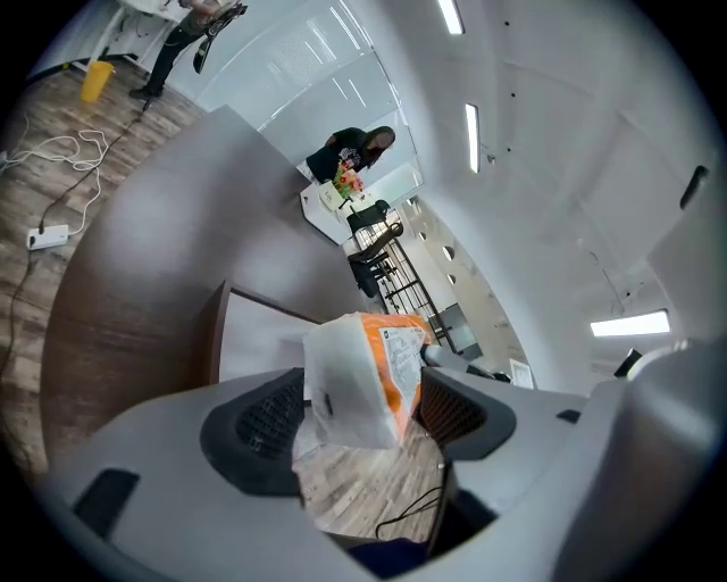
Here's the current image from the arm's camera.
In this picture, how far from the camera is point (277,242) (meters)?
Around 0.41 meters

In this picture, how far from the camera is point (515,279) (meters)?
Around 2.52 meters

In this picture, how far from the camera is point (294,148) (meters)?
Around 2.20 meters

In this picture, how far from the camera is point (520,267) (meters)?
Around 2.49 meters

